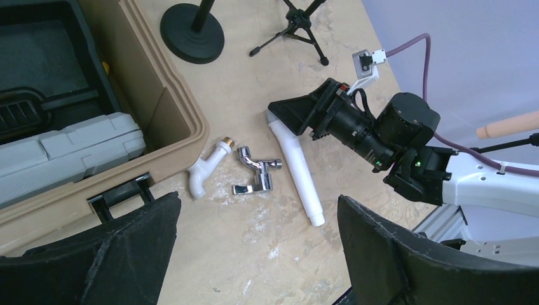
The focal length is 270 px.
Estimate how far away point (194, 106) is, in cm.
26.7
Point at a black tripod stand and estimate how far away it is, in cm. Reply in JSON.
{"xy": [298, 16], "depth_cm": 53.5}
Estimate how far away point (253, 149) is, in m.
0.490
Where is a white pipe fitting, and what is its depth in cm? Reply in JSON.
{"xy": [203, 168], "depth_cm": 41.3}
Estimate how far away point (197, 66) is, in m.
0.472
